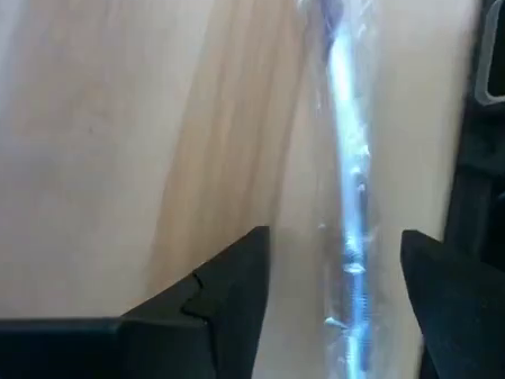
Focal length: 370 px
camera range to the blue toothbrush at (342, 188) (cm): 12
